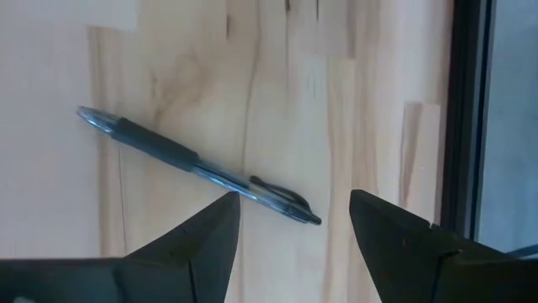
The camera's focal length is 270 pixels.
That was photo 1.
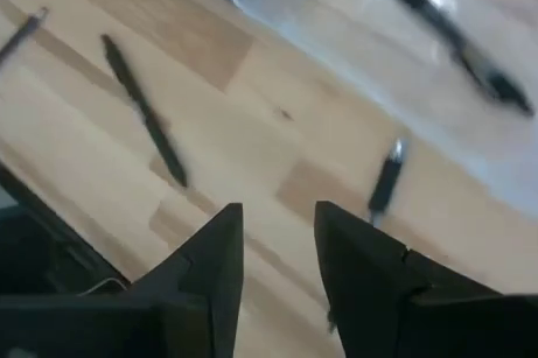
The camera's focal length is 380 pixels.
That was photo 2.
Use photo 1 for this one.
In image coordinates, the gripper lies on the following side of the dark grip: right.
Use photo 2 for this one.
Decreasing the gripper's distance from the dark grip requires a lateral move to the right.
